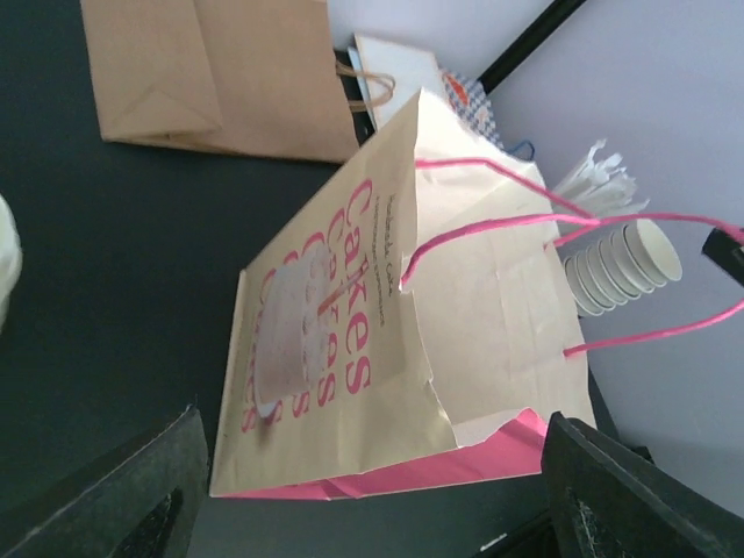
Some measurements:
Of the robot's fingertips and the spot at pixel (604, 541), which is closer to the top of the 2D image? The robot's fingertips.
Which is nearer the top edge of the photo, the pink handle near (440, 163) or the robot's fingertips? The pink handle near (440, 163).
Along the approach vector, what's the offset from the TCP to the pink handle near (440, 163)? 227 mm.
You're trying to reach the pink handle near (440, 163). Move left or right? Right.
